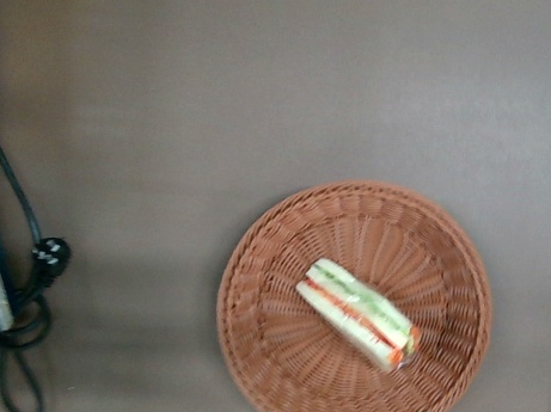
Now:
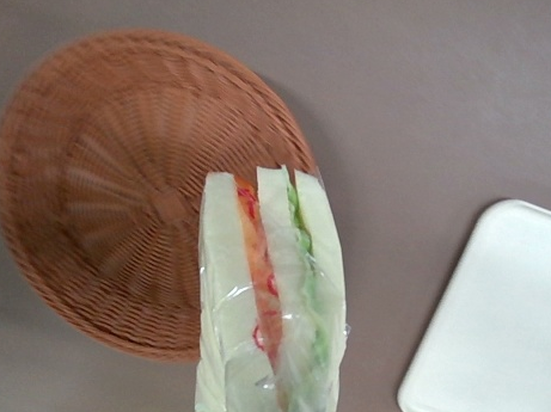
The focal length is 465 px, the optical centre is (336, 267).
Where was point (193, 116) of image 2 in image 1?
[360, 236]
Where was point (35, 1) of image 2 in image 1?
[223, 182]
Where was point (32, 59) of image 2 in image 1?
[223, 224]
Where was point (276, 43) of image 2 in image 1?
[413, 166]
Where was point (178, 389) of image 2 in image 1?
out of view
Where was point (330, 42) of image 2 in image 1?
[453, 156]
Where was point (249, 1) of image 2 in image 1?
[387, 142]
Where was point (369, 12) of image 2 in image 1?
[479, 128]
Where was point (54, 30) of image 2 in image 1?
[239, 198]
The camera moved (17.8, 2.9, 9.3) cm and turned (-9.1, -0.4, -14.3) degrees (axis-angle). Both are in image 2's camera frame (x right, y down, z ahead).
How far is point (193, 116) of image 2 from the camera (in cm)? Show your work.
Match in image 1: (360, 236)
Lens distortion: small
With the camera's turn undone = (360, 236) rotated by (9.1, 0.4, 14.3) degrees = (380, 169)
Disparity in x = 380 - 193 = 187 px
Pixels from centre = 380 - 336 = 44 px
Depth = (focal length × move right - pixels from centre × move ahead) / disparity = (465 × 17.8 - 44 × 9.3) / 187 = (8277 - 409.2) / 187 = 7867.8 / 187 = 42.1 cm
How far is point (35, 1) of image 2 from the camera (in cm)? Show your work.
Match in image 1: (223, 182)
Lens distortion: small
With the camera's turn undone = (223, 182) rotated by (9.1, 0.4, 14.3) degrees = (256, 77)
Disparity in x = 256 - 35 = 221 px
Pixels from centre = 256 - 336 = -80 px
Depth = (focal length × move right - pixels from centre × move ahead) / disparity = (465 × 17.8 - (-80) × 9.3) / 221 = (8277 - (-744)) / 221 = 9021 / 221 = 40.8 cm
